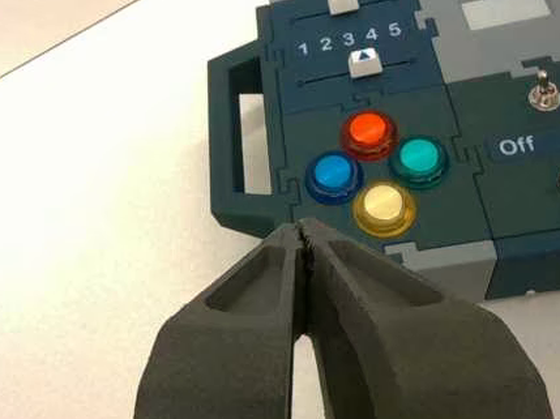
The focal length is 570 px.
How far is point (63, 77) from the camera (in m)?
0.553
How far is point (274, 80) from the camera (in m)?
0.370
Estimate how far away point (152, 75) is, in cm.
52.5
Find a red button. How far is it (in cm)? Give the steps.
Location: (368, 131)
Opposite edges: (341, 135), (394, 135)
Span in the image = 394 − 341 = 53 px
Actual span ≈ 3.0 cm
Distance from the camera = focal length × actual span / span in the image = 570 × 3.0 / 53 = 32.3 cm
